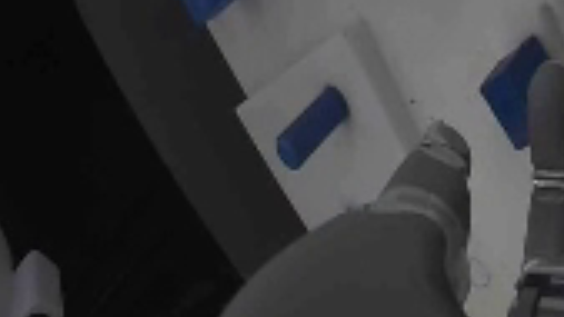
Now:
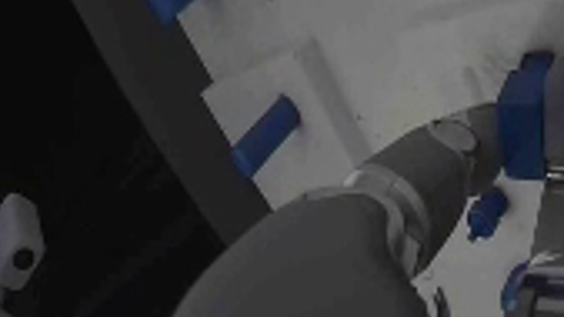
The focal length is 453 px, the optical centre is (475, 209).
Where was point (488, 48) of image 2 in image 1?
out of view
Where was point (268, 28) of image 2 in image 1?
[312, 18]
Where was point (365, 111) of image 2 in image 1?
[419, 93]
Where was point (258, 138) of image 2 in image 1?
[299, 135]
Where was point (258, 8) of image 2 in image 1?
out of view
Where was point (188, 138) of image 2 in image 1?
[217, 177]
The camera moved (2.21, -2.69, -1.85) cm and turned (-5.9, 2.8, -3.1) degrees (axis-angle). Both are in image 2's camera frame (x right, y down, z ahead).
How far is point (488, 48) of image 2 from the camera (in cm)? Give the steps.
Match in image 1: out of view, so can't triangulate
Depth by eye ≈ 14.3 cm
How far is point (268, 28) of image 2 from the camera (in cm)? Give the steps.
Match in image 1: (312, 18)
Lens distortion: too large to triangulate
Depth by eye ≈ 22.1 cm
